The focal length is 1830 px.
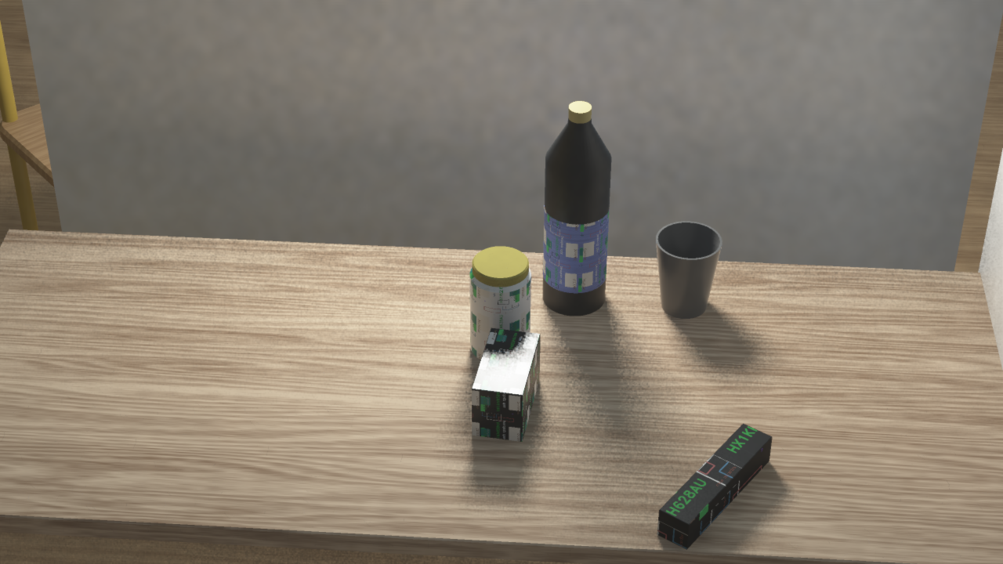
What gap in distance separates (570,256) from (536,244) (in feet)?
1.559

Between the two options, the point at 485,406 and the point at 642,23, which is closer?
the point at 485,406

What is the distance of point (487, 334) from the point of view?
94.92 inches

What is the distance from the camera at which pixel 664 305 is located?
253.2 cm

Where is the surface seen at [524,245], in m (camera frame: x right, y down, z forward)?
(0.037, -0.059, 2.946)

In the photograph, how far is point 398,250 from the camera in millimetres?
2655

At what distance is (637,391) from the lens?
240.3 centimetres

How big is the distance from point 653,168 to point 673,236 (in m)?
0.334

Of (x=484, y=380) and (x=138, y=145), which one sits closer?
(x=484, y=380)

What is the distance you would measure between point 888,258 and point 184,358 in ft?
3.761

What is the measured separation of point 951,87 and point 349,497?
112.5 centimetres

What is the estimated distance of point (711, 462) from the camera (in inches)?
87.82

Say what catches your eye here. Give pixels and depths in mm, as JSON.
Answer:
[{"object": "jar", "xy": [498, 294], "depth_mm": 2366}, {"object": "bottle", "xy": [576, 217], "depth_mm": 2431}]

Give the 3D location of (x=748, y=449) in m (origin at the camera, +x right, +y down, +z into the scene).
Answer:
(0.304, 0.206, 2.250)

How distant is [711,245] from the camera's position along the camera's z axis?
8.253ft

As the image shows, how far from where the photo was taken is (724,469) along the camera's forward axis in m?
2.221

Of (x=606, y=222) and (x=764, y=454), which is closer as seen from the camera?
(x=764, y=454)

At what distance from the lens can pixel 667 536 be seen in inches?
85.79
